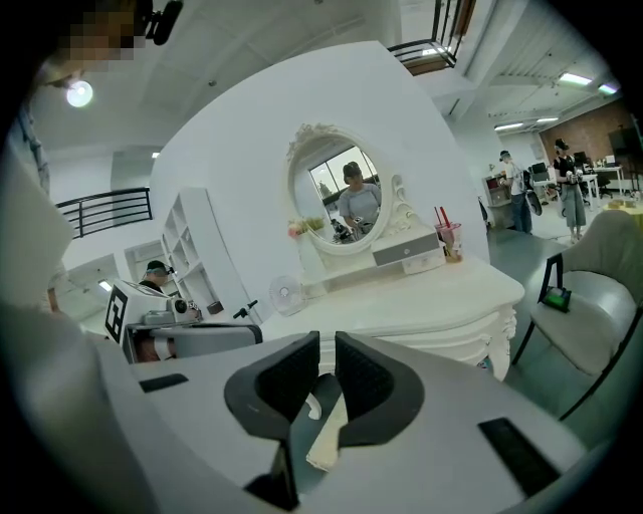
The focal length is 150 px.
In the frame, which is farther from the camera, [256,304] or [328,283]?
[256,304]

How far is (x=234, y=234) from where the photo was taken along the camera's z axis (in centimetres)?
110.6

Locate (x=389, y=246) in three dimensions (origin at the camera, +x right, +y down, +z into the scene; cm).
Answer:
(24.4, -4.2, 53.2)

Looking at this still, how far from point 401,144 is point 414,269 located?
0.562 m

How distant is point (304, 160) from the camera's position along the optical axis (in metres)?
0.751

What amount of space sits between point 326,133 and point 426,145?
0.478m

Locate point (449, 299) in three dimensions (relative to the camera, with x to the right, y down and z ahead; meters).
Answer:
(0.352, 0.117, 0.343)

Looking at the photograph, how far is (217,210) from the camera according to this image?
1123 millimetres

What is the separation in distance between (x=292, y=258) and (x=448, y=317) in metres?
0.825

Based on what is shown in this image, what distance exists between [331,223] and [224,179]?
3.157ft

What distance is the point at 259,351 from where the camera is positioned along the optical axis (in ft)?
0.225

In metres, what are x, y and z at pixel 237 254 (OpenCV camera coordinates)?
(-0.699, -0.027, 1.147)

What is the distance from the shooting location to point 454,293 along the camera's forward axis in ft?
1.151

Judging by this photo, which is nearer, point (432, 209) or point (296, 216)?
point (432, 209)

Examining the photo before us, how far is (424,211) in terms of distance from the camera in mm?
590

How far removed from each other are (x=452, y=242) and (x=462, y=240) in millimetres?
45

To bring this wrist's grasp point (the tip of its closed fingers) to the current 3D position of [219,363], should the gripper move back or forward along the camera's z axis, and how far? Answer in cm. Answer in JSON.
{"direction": "back", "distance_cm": 5.9}

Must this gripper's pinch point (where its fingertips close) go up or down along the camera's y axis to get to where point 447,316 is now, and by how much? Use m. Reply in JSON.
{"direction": "down", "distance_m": 0.090}

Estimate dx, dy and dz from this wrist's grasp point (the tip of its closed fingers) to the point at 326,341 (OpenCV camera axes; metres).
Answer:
(0.016, 0.220, 0.350)

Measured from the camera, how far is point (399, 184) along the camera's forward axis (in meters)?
0.595

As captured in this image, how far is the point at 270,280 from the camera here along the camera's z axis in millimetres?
1068

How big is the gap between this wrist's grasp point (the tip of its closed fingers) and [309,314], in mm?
561

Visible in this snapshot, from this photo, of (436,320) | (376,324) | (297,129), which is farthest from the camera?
(297,129)

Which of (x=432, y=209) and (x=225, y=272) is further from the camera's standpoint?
(x=225, y=272)

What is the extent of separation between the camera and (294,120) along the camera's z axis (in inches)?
27.13

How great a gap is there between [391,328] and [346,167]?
0.740 meters

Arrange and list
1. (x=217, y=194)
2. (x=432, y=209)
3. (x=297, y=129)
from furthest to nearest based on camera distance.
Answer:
(x=217, y=194)
(x=297, y=129)
(x=432, y=209)
